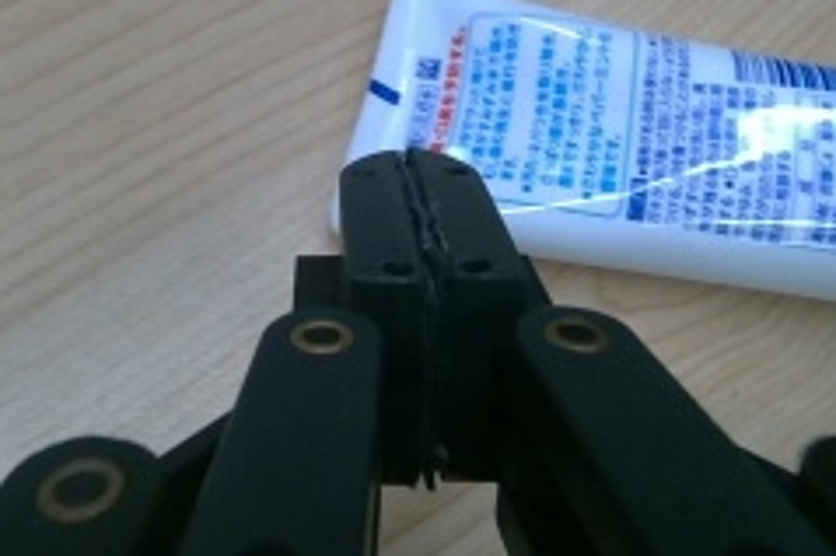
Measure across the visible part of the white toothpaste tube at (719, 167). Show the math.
True span ≈ 4.4 cm
Edges: (698, 276), (742, 53)
Span in pixels = √((742 - 698)² + (276 - 53)²) = 227 px
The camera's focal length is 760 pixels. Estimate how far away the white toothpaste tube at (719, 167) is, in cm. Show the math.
Depth = focal length · true span / span in pixels = 760 · 4.4 / 227 = 14.7 cm
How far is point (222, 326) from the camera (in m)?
0.137
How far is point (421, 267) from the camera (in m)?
0.081
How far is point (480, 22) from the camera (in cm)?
15.2
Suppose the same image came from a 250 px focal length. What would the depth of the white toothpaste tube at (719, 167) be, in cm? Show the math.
Depth = focal length · true span / span in pixels = 250 · 4.4 / 227 = 4.8 cm
